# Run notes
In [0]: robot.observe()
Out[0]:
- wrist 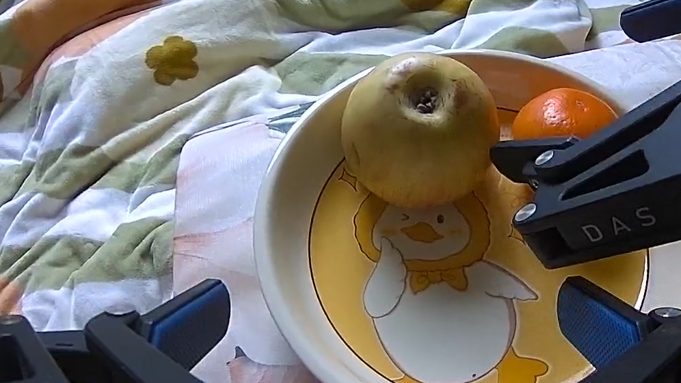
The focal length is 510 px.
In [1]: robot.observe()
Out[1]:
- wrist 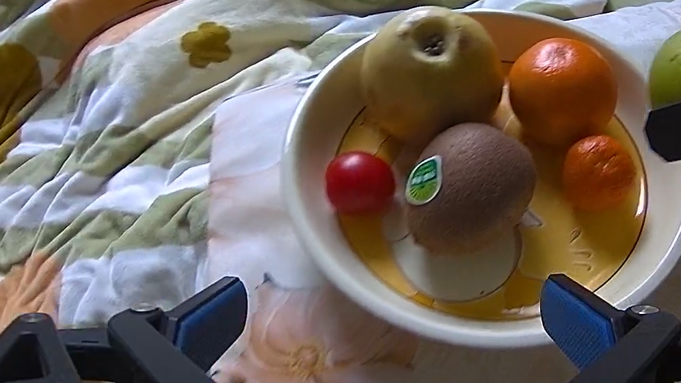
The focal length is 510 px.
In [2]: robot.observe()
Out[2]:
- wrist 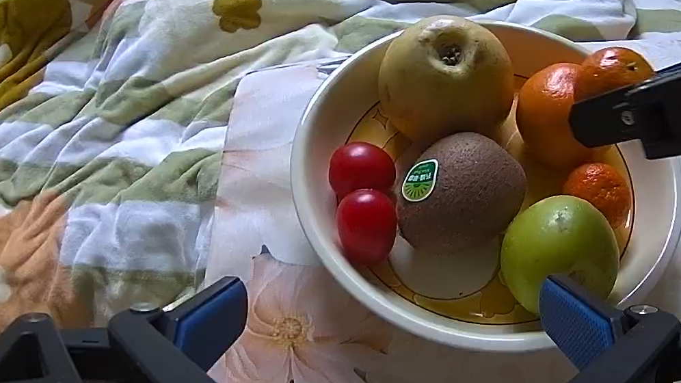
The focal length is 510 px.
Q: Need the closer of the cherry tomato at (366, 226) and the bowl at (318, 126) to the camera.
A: The cherry tomato.
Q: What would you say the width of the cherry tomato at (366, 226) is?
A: 26 mm.
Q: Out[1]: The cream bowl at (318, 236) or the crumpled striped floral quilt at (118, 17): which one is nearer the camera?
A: The cream bowl.
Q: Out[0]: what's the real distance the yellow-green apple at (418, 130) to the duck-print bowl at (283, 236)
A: 71 mm.
